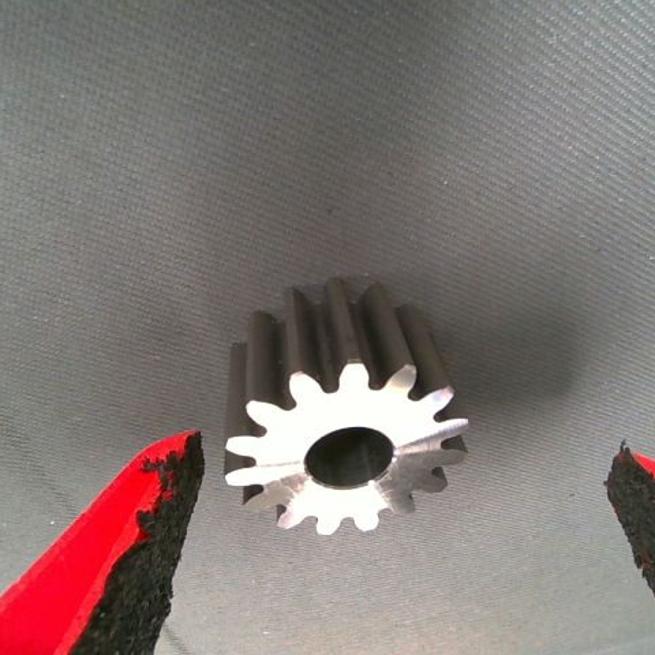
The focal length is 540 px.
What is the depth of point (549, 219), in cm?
9.9
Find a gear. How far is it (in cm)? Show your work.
Location: (382, 446)
Edges: (344, 518), (350, 301)
Size in the image = √((350 - 344)² + (518 - 301)²) = 217 px
Actual size ≈ 4.0 cm
Distance from the camera = focal length · actual size / size in the image = 540 · 4.0 / 217 = 10.0 cm
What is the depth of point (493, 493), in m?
0.147
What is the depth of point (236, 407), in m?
0.089
